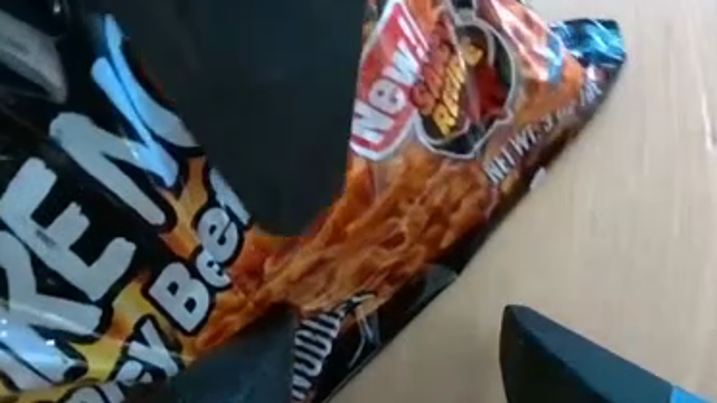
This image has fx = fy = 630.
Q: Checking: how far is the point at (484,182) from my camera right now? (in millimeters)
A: 112 millimeters
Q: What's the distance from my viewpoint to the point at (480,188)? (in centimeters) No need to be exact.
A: 11 centimeters
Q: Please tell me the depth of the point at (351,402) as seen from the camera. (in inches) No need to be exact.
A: 4 inches
